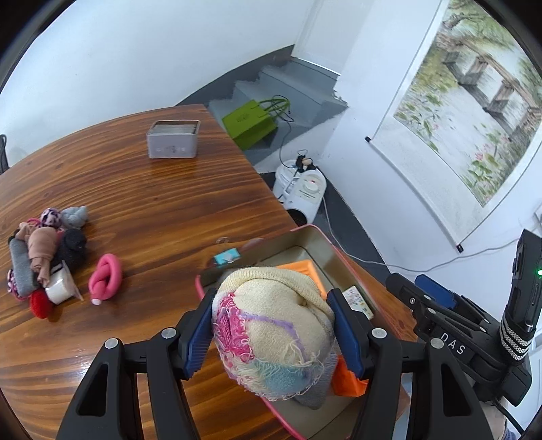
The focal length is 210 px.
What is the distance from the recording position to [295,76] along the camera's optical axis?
4.632 feet

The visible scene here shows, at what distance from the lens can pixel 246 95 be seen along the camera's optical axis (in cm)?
134.0

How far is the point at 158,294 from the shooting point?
0.752 ft

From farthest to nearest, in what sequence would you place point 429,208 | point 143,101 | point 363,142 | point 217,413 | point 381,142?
point 143,101 > point 363,142 > point 381,142 > point 429,208 > point 217,413

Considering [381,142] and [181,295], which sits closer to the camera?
[181,295]

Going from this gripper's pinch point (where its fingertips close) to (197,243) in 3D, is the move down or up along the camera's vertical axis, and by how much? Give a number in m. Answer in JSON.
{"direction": "up", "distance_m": 0.027}

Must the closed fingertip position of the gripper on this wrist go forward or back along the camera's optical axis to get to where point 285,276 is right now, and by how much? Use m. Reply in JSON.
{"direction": "back", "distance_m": 0.032}

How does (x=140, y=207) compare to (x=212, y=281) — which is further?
(x=140, y=207)

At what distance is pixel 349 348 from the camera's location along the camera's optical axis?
0.237ft

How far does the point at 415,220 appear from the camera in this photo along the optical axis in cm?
88.1

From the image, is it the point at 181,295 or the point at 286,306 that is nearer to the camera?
the point at 286,306

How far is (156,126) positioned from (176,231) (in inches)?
10.42

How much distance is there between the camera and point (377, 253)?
3.747ft

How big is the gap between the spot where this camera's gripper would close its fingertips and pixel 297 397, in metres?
0.147

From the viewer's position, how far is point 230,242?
1.000 feet

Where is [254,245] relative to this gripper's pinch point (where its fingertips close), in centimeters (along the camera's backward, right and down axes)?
(-11.0, -2.3, -2.6)

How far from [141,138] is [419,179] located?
1119 millimetres

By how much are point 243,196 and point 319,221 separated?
1.148 metres

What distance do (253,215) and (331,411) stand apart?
0.322 metres

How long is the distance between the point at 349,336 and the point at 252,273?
54mm

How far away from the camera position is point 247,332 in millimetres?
77

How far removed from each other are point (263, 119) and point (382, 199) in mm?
791

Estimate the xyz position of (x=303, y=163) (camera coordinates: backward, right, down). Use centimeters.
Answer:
(-113.6, 16.6, -42.5)

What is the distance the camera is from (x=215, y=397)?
0.176m

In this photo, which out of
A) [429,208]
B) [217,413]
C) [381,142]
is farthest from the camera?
[381,142]

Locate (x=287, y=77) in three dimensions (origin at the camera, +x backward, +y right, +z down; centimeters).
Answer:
(-128.1, 10.5, -126.5)

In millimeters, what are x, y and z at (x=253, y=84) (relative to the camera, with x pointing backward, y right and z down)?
(-1497, -184, -1376)
